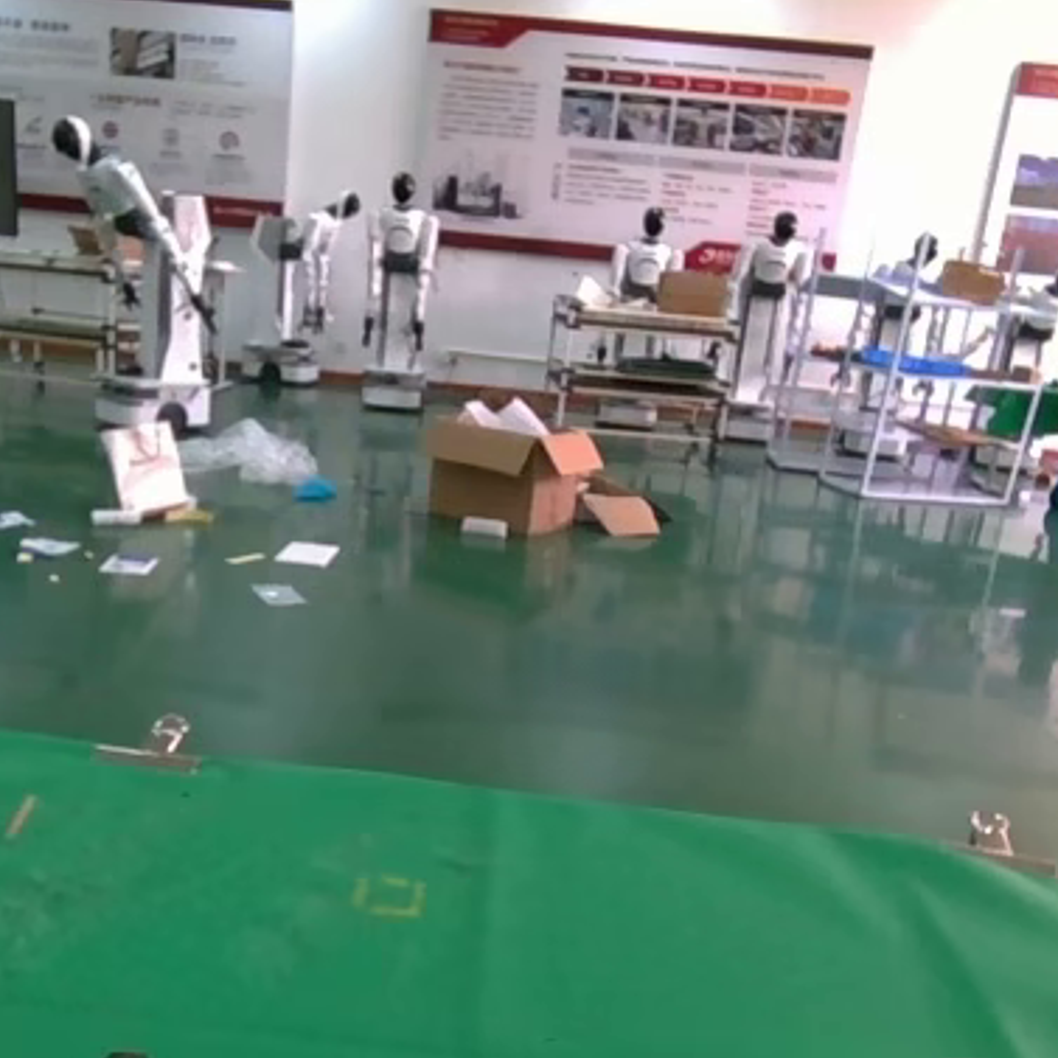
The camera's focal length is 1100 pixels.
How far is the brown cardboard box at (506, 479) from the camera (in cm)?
431.6
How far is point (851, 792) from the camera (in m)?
2.838
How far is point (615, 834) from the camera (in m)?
0.731
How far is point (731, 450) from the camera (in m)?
6.702
